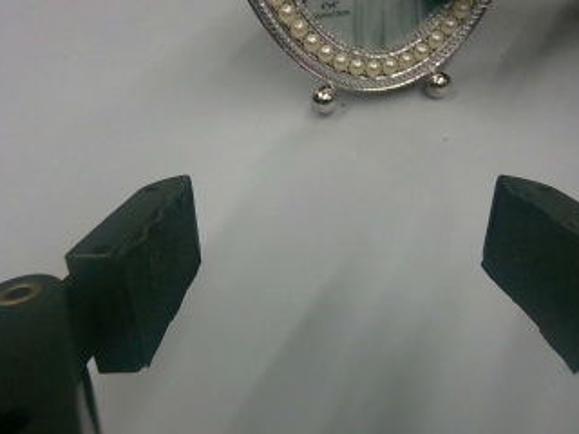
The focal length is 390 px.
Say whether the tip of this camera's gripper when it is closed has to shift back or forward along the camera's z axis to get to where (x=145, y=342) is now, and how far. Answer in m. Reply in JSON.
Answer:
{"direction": "back", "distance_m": 0.031}

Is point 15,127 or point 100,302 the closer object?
point 100,302

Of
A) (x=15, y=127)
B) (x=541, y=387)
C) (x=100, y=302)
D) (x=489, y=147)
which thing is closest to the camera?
(x=100, y=302)

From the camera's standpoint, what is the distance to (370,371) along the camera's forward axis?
0.12 metres

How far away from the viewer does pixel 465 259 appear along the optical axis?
5.46 inches

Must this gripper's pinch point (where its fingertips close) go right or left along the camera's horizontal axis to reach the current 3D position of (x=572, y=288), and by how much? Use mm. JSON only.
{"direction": "right", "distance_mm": 42}

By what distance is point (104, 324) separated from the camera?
0.241 feet

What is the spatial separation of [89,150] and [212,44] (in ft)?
0.33

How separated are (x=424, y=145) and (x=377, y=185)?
0.105 ft

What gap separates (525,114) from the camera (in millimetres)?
177

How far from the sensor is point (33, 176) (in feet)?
0.63

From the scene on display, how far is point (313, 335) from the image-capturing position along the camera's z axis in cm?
13.0

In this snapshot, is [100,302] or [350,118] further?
[350,118]

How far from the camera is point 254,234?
15.6 centimetres

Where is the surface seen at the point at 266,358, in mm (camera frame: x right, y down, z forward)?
(-7, 46, 127)

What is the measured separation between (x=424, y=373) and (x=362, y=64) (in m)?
0.14

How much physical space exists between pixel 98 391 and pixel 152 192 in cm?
7.5

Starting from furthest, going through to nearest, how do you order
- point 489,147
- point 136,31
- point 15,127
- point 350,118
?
point 136,31, point 15,127, point 350,118, point 489,147

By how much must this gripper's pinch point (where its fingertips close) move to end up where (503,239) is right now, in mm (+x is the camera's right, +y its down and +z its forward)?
(39, 10, -17)

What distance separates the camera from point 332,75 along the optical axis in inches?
7.18

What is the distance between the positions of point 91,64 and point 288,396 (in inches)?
8.83

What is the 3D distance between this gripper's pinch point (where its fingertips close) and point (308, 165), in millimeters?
70

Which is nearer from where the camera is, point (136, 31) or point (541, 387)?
point (541, 387)

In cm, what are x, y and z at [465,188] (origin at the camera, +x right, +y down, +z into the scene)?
(7.3, -1.2, 15.7)

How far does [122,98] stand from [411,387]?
0.20 metres

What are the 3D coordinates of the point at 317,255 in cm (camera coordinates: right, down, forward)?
(1.1, 1.5, 14.7)

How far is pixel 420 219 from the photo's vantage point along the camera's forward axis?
151 mm
